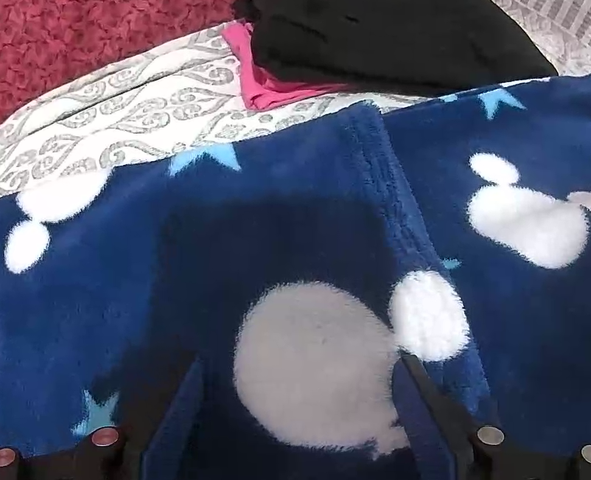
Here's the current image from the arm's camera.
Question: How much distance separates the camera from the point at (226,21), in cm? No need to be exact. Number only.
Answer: 37

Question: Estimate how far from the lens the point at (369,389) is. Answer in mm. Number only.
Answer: 104

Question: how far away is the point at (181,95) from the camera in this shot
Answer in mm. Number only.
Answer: 303

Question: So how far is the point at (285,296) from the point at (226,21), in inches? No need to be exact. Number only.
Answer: 15

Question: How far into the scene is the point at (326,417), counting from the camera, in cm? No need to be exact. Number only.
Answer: 10

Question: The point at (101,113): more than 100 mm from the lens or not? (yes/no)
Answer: Yes

